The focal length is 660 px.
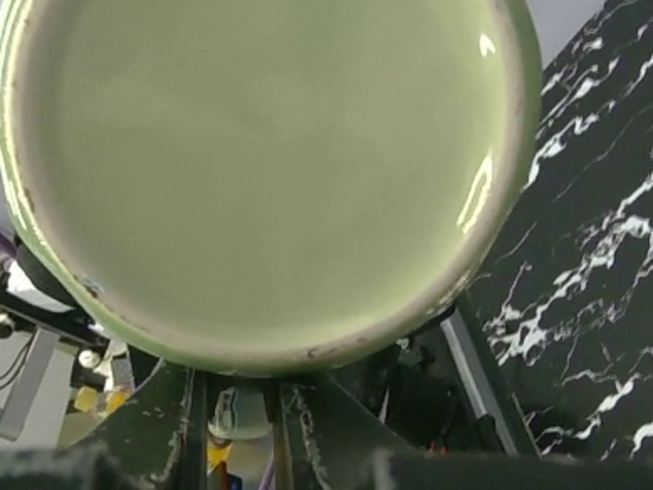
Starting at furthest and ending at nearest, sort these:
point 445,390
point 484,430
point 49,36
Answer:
point 445,390, point 484,430, point 49,36

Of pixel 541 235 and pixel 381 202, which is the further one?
pixel 541 235

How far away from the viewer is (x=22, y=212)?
9.0cm

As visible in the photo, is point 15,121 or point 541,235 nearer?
point 15,121

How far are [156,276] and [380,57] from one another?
0.153 feet

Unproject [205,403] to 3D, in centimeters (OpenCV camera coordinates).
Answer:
(-1.8, 2.3, 9.5)

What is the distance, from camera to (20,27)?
8.5 cm

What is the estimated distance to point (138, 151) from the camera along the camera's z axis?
0.095 meters

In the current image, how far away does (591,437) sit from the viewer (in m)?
0.463

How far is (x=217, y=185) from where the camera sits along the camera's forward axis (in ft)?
0.319

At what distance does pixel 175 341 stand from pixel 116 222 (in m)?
0.020

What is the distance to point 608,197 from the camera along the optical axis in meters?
0.544

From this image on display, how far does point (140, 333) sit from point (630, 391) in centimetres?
43.2

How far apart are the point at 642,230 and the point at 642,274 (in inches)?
1.41

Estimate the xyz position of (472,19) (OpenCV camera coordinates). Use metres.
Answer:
(0.021, -0.033, 0.098)

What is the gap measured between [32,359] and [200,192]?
0.805 metres

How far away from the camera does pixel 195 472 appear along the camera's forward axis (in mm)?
76

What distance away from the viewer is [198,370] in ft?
0.340

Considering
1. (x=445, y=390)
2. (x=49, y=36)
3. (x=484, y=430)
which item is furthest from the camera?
(x=445, y=390)

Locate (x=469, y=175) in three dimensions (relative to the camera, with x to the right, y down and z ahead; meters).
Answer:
(0.022, -0.011, 0.104)

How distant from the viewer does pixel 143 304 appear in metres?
0.096
